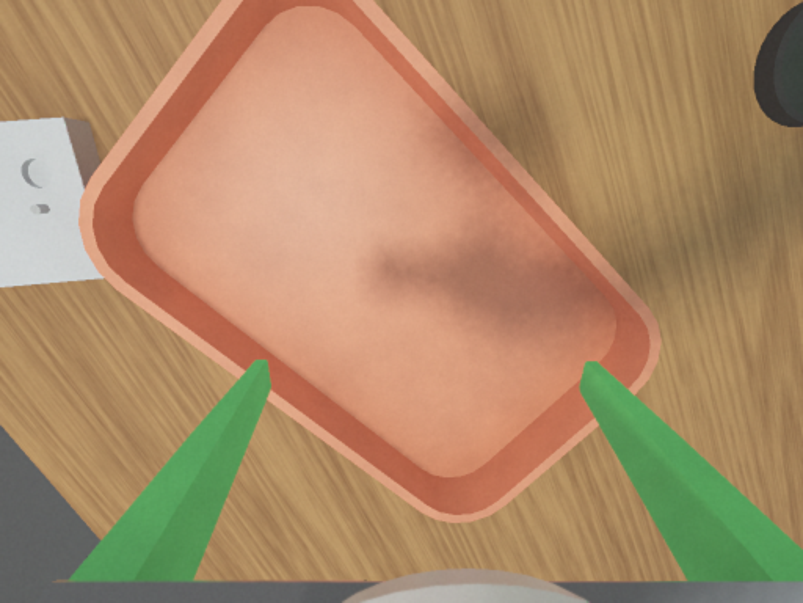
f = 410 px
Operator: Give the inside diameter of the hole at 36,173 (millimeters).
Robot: 19 millimetres
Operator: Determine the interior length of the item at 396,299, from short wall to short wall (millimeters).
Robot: 375 millimetres
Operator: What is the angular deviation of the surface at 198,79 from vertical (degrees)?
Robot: 0°
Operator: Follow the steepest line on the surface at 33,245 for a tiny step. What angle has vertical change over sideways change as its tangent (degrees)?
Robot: 0°
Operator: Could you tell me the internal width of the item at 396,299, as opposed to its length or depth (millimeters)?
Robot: 230 millimetres
